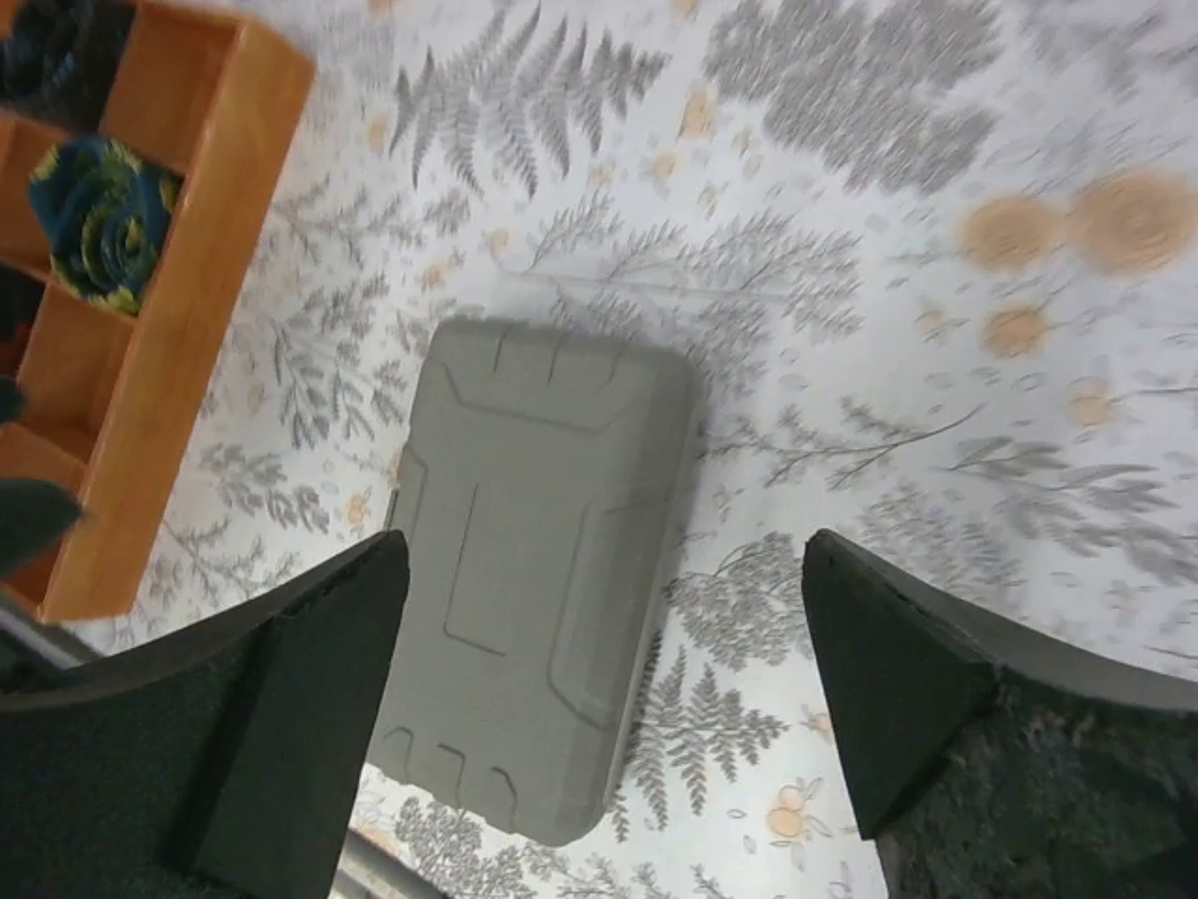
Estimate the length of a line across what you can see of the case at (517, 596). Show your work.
Real span ≈ 19.1 cm
Edges: (471, 810), (575, 336)
Apparent span = √((575 - 471)² + (810 - 336)²) = 485 px
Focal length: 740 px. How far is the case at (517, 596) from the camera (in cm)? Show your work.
Distance = focal length × real span / apparent span = 740 × 19.1 / 485 = 29.1 cm
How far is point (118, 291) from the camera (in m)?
0.379
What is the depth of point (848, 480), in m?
0.291
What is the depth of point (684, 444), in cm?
28.8
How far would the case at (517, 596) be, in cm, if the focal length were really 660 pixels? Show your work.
Distance = focal length × real span / apparent span = 660 × 19.1 / 485 = 26.0 cm
